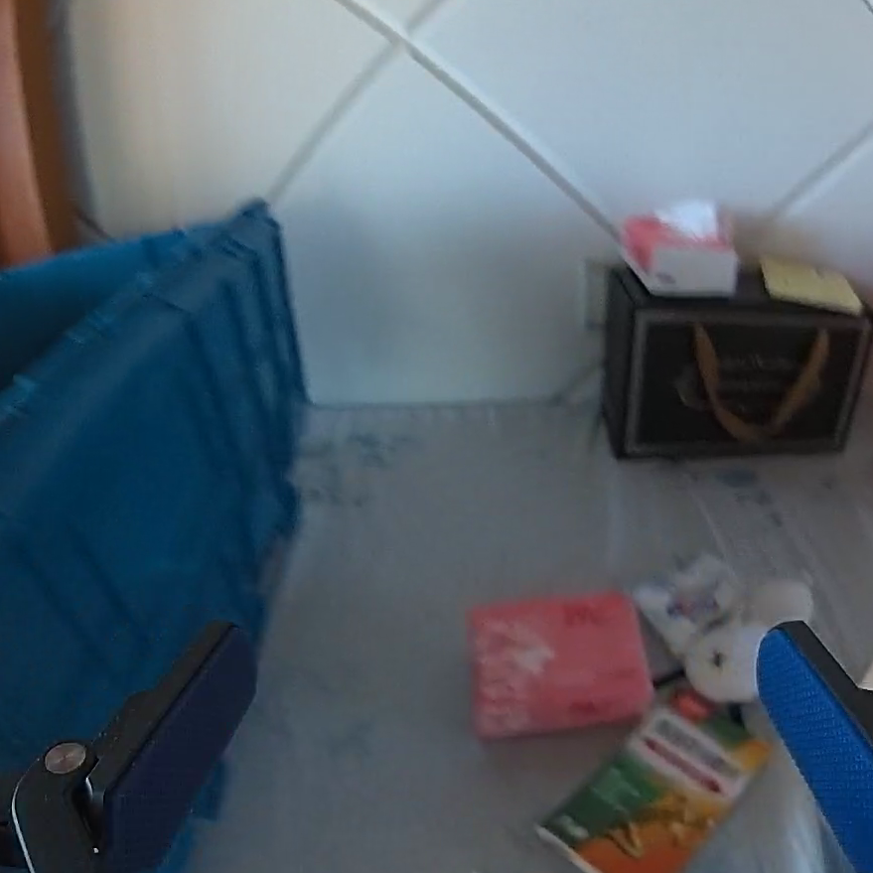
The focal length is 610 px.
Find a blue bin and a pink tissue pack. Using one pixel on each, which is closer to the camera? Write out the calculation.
Blue bin: pixel (114, 510), depth ~ 22.4 cm
Pink tissue pack: pixel (556, 662), depth ~ 38.1 cm
Compare the depths: 22.4 < 38.1
Closer: blue bin
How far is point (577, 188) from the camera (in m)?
0.615
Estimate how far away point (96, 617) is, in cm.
19.9
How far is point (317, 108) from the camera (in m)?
0.564
